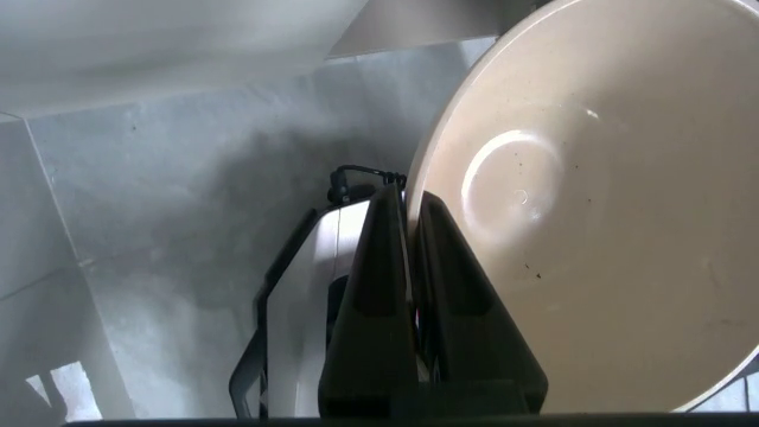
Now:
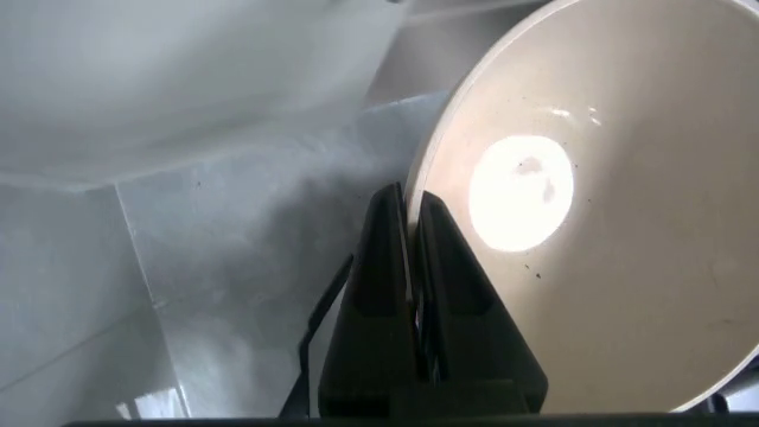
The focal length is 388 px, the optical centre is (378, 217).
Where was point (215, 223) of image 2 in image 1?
[153, 173]
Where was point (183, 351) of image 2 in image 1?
[115, 312]
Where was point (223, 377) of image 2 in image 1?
[162, 340]
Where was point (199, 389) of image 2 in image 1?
[134, 351]
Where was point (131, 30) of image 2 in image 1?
out of view
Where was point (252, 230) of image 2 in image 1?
[196, 183]
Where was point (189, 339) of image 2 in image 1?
[122, 300]
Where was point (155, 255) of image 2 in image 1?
[81, 207]
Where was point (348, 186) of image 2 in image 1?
[302, 142]
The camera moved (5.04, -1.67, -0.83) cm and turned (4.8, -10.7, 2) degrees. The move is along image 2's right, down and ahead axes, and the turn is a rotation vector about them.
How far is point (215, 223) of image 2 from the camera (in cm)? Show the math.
Same point in image 1: (153, 173)
Lens distortion: small
Without the rotation = (153, 173) rotated by (-4.8, 10.7, -2) degrees = (241, 214)
Disparity in x = 241 − 215 = 26 px
Pixels from centre = 241 − 378 = -137 px
Depth = (focal length × move right − pixels from centre × move ahead) ÷ disparity = (388 × 5.04 − (-137) × (-0.83)) ÷ 26 = (1955.52 − 113.71) ÷ 26 = 1841.81 ÷ 26 = 70.8 cm
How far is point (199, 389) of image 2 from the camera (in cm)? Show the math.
Same point in image 1: (134, 351)
Lens distortion: small
Without the rotation = (134, 351) rotated by (-4.8, 10.7, -2) degrees = (224, 381)
Disparity in x = 224 − 199 = 25 px
Pixels from centre = 224 − 378 = -154 px
Depth = (focal length × move right − pixels from centre × move ahead) ÷ disparity = (388 × 5.04 − (-154) × (-0.83)) ÷ 25 = (1955.52 − 127.82) ÷ 25 = 1827.7 ÷ 25 = 73.1 cm
